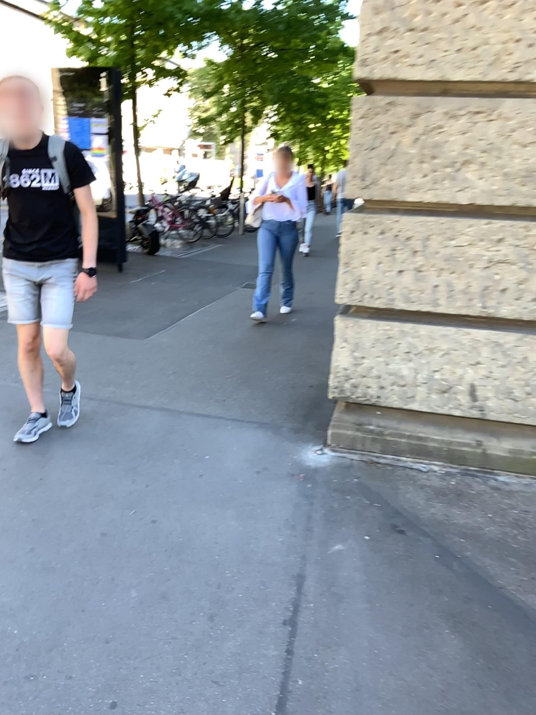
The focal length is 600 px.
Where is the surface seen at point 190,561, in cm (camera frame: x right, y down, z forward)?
(-30, 77, 223)

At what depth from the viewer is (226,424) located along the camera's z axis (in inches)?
135

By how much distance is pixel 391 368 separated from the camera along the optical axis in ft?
9.84

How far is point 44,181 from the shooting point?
2758mm

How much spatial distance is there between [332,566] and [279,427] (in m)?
1.27

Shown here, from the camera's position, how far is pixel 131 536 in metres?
2.35

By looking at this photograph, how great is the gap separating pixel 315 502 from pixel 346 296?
1.01 meters

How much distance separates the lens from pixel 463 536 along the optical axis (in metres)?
2.50

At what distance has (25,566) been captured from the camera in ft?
6.98

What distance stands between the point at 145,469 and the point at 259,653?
1242 mm

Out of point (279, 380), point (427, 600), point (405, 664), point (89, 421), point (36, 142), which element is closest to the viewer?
point (405, 664)

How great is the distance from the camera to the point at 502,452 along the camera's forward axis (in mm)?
3002

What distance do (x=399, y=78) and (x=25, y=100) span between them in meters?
1.64

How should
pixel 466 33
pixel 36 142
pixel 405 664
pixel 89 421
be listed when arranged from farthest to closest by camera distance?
pixel 89 421, pixel 36 142, pixel 466 33, pixel 405 664

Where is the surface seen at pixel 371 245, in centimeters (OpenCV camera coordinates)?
(49, -52, 285)

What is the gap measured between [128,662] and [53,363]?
1.74 metres

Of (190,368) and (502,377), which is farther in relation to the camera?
(190,368)

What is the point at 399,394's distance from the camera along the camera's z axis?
302cm

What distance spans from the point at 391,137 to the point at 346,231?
18.3 inches

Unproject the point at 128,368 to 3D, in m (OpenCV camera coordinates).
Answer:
(-1.00, 0.09, 4.25)

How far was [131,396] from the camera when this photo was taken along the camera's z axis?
3740mm

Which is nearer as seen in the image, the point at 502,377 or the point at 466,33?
the point at 466,33

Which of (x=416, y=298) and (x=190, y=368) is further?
(x=190, y=368)
